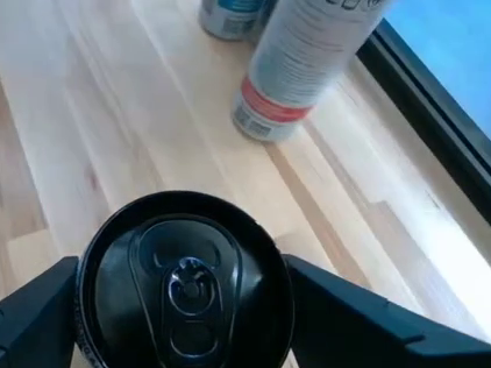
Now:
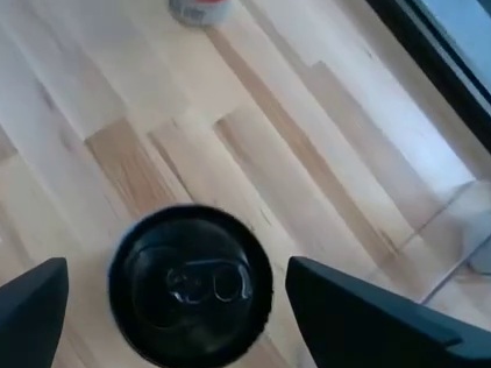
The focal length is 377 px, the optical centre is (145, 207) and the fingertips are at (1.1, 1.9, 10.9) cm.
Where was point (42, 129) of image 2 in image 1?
[79, 209]
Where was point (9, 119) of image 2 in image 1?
[49, 191]
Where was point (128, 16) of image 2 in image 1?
[191, 118]
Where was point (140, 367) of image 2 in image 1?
out of view
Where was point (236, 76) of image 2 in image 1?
[293, 197]
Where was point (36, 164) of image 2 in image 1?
[64, 244]
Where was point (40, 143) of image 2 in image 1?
[73, 223]
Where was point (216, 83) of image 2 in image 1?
[271, 200]
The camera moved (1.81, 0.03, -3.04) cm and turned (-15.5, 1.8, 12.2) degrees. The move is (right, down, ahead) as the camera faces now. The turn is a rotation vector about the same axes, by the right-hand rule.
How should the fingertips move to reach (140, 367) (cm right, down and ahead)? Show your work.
Match in image 1: out of view, so can't triangulate
Estimated depth ≈ 26.7 cm
Right of the camera = (x − centre x) × depth / focal length = (140 − 145) × 26.7 / 377 = -0.4 cm
Down from the camera = (y − centre y) × depth / focal length = (367 − 207) × 26.7 / 377 = 11.3 cm
From the fingertips = (right, down, depth) − fingertips = (-0.4, 11.3, 26.7) − (1.1, 1.9, 10.9) = (-1.5, 9.4, 15.8) cm
Between the fingers? no
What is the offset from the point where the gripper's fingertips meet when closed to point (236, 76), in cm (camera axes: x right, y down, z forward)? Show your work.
Match in image 1: (293, 197)
Lens distortion: small
With the camera's turn undone = (293, 197) rotated by (15.5, -1.8, -12.2) degrees = (271, 61)
Shift in x = 271 − 236 = 35 px
Pixels from centre = 271 − 145 = 126 px
Depth = (focal length × move right − pixels from centre × move ahead) / shift = (377 × 1.81 − 126 × (-3.04)) / 35 = (682.37 − (-383.04)) / 35 = 1065.41 / 35 = 30.4 cm
Right of the camera = (x − centre x) × depth / focal length = (236 − 145) × 30.4 / 377 = 7.3 cm
Down from the camera = (y − centre y) × depth / focal length = (76 − 207) × 30.4 / 377 = -10.6 cm
From the fingertips = (right, down, depth) − fingertips = (7.3, -10.6, 30.4) − (1.1, 1.9, 10.9) = (6.2, -12.5, 19.5) cm
Between the fingers? no
